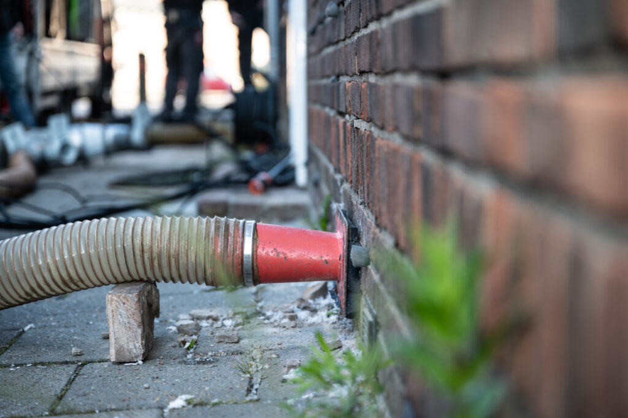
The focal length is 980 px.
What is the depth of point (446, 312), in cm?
66.4
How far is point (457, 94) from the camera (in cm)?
70.9
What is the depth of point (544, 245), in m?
0.631
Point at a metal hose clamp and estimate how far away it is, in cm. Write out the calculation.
Location: (248, 253)
Endpoints: (247, 285), (249, 220)
Apparent span = √((249 - 247)² + (285 - 220)²) = 65 px
True span ≈ 7.2 cm
Depth = focal length × true span / apparent span = 980 × 7.2 / 65 = 108.6 cm
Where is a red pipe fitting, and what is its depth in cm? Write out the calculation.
Location: (299, 255)
Endpoints: (243, 250), (365, 264)
Apparent span = √((365 - 243)² + (264 - 250)²) = 123 px
True span ≈ 13.7 cm
Depth = focal length × true span / apparent span = 980 × 13.7 / 123 = 109.2 cm
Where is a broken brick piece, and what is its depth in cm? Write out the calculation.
Location: (131, 320)
Endpoints: (126, 362), (137, 282)
Apparent span = √((137 - 126)² + (362 - 282)²) = 81 px
True span ≈ 8.8 cm
Depth = focal length × true span / apparent span = 980 × 8.8 / 81 = 106.5 cm
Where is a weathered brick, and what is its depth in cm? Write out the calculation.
Location: (463, 120)
Endpoints: (459, 82), (467, 158)
Apparent span = √((467 - 459)² + (158 - 82)²) = 76 px
True span ≈ 5.5 cm
Depth = focal length × true span / apparent span = 980 × 5.5 / 76 = 70.9 cm
